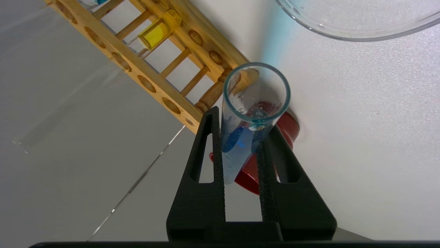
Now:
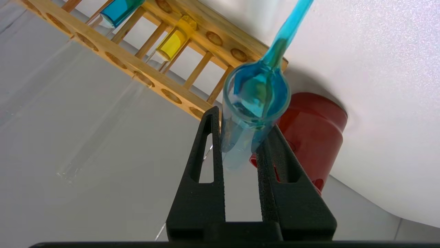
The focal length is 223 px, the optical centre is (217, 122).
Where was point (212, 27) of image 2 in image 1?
[196, 26]
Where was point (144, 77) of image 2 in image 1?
[122, 60]
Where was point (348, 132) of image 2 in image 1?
[297, 143]
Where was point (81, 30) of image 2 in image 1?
[63, 0]
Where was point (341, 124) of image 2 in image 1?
[293, 135]
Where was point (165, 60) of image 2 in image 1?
[145, 47]
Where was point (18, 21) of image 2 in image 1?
out of view
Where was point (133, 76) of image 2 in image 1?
[110, 58]
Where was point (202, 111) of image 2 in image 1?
[176, 103]
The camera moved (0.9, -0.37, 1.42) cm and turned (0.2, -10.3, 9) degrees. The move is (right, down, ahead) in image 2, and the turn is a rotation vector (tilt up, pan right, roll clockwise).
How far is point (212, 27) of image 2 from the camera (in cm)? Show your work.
Same point in image 1: (196, 26)
Lens distortion: small
Corrected for the turn = (196, 26) rotated by (-0.2, 10.3, -9) degrees = (221, 29)
Shift in x = 221 − 212 = 9 px, too small to triangulate
Depth ≈ 20.7 cm
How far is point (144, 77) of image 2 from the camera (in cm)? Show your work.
Same point in image 1: (122, 60)
Lens distortion: small
Corrected for the turn = (122, 60) rotated by (-0.2, 10.3, -9) degrees = (159, 76)
Shift in x = 159 − 144 = 15 px
Pixels from centre = 159 − 217 = -58 px
Depth = (focal length × move right − pixels from centre × move ahead) / shift = (223 × 0.9 − (-58) × 1.42) / 15 = (200.7 − (-82.36)) / 15 = 283.06 / 15 = 18.9 cm
